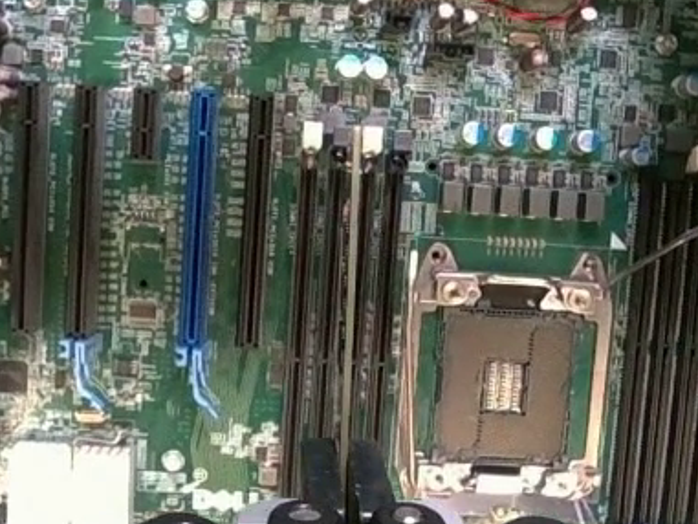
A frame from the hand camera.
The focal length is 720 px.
Q: What distance separates the motherboard at (138,229) from the point at (103,431)? Report lengths in mm. Number only.
A: 76
Q: Where along the depth axis is the point at (691,32), counting from the camera? Report lengths in mm. Number only.
A: 272
Q: please estimate depth for the motherboard at (138,229)
Report lengths in mm. Number only.
A: 254
Q: What distance is the point at (103,431) from the camera at? Report lengths in mm. Number only.
A: 259
